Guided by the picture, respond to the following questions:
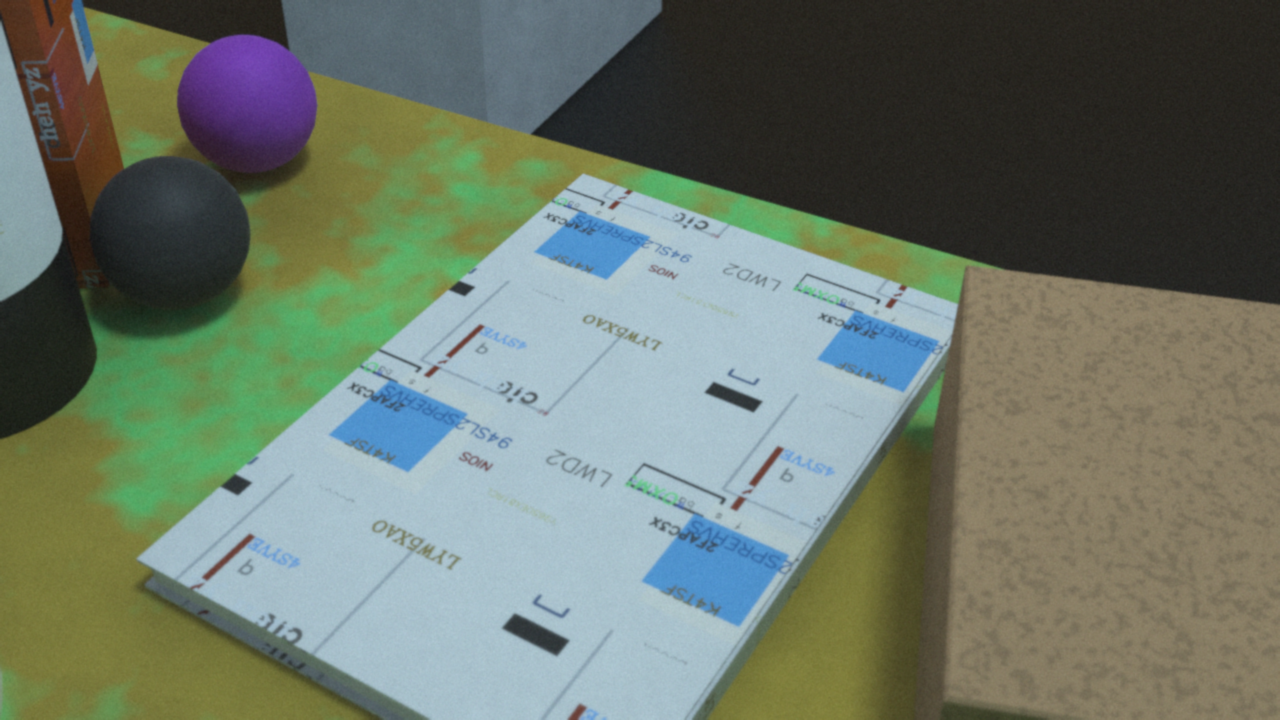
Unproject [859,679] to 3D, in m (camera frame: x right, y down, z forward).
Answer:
(0.048, 0.070, 0.320)

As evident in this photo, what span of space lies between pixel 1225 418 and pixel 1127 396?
0.066ft

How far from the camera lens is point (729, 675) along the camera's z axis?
31.5 cm

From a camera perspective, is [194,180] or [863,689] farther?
[194,180]

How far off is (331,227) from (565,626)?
0.594 feet

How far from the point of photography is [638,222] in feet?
1.43

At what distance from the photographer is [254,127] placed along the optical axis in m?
0.44

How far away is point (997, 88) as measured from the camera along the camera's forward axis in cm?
181.5

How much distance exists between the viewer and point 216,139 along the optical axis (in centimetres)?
44.5

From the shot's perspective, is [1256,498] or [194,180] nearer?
[1256,498]

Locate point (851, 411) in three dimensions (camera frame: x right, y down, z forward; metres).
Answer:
(0.054, 0.013, 0.372)

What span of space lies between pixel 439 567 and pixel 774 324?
0.397 feet

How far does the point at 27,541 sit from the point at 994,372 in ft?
0.75

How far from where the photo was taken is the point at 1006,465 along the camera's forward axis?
0.30 meters

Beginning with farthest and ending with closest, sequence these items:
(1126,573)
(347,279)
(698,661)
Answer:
1. (347,279)
2. (698,661)
3. (1126,573)

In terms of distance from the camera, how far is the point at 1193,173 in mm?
1674

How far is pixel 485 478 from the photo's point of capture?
1.155 ft
